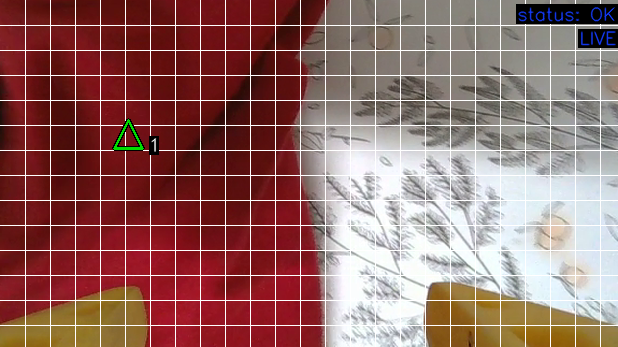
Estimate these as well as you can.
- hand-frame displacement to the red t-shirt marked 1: Left by 5 centimeters, up by 1 centimeter, forward by 7 centimeters.
